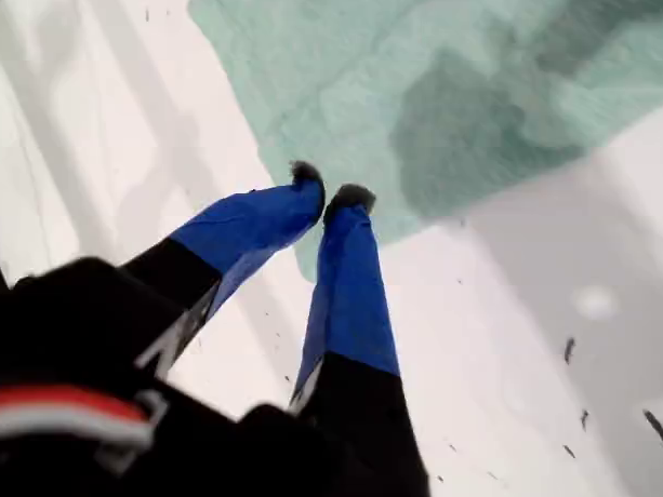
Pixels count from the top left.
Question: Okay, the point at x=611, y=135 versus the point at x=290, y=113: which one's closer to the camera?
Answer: the point at x=611, y=135

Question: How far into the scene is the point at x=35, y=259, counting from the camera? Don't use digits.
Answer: fifty-nine centimetres

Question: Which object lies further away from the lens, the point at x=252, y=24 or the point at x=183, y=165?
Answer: the point at x=183, y=165

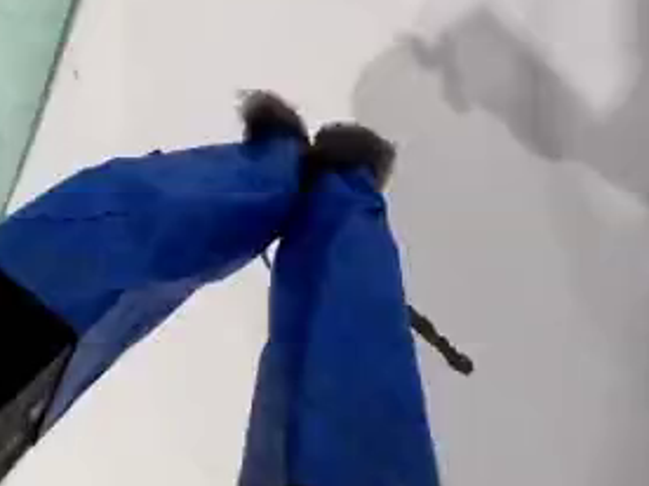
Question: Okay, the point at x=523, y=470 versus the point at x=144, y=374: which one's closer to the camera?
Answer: the point at x=523, y=470

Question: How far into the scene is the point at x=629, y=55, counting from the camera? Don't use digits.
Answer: seventeen centimetres

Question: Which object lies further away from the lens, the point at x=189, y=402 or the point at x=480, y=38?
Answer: the point at x=189, y=402

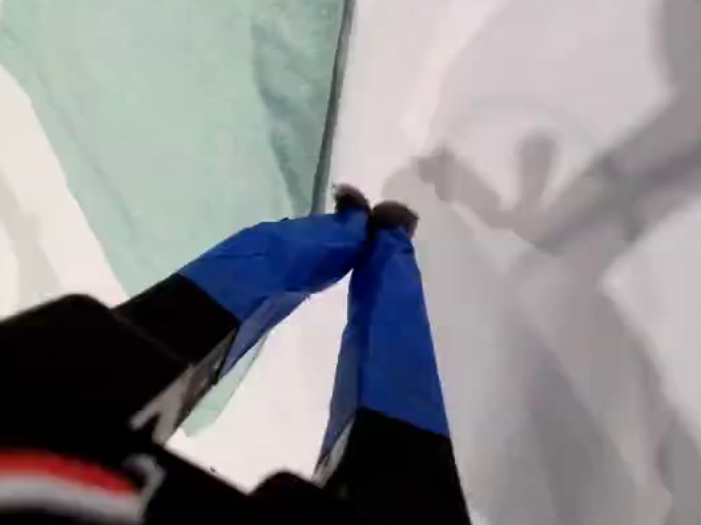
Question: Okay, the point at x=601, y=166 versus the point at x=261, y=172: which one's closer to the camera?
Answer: the point at x=601, y=166

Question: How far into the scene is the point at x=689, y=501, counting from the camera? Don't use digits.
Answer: sixteen centimetres

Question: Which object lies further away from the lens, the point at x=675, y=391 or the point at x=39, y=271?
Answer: the point at x=39, y=271

